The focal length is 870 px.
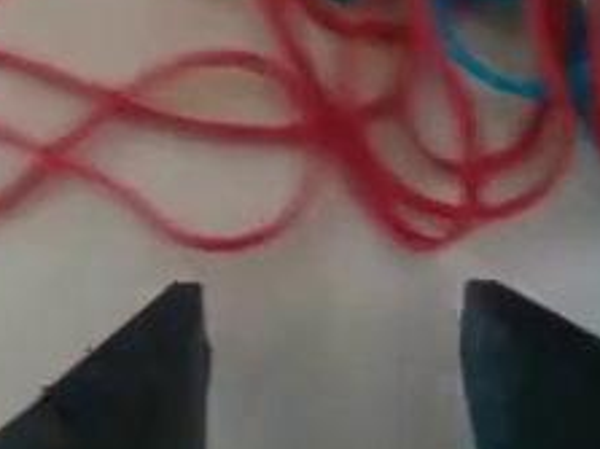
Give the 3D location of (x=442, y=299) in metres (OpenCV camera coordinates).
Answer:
(0.019, 0.010, 0.120)

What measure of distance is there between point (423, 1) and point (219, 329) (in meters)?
0.054

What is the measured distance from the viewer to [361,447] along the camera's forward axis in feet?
0.386

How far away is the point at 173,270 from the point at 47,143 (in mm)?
25

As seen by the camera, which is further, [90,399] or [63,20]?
[63,20]

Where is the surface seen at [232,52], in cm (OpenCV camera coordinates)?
(-1.0, -2.4, 12.2)

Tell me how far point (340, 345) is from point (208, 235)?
2.3 centimetres

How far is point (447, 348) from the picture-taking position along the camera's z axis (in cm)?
11.9

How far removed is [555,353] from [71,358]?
6.4 centimetres

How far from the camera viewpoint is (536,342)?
8.8 cm

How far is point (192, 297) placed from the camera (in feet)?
0.325

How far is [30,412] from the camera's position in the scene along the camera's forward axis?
7.1 cm

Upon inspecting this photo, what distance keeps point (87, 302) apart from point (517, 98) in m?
0.065

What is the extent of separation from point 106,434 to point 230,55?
2.68 inches

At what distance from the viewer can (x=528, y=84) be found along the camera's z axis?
121 mm

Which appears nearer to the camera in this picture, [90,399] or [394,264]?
[90,399]

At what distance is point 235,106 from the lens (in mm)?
122

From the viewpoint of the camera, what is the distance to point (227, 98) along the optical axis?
12.2 centimetres

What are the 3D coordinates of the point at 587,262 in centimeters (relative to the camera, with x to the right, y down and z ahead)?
(3.9, 0.5, 12.1)

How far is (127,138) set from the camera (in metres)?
0.121
